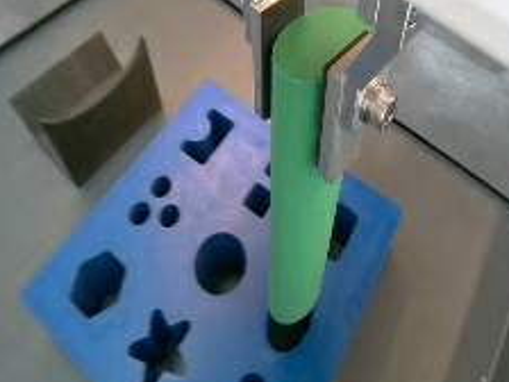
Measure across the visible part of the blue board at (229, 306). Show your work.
Actual size: about 22.7 cm
Endpoints: (90, 214), (333, 375)
Size in the image = sqrt((333 - 90)^2 + (375 - 214)^2) = 291 px
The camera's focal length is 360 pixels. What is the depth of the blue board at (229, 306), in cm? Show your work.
Distance = focal length * actual size / size in the image = 360 * 22.7 / 291 = 28.1 cm
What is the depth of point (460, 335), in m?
0.319
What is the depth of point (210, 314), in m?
0.273
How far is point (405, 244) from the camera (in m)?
0.359
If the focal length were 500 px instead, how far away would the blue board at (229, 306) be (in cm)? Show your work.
Distance = focal length * actual size / size in the image = 500 * 22.7 / 291 = 39.0 cm
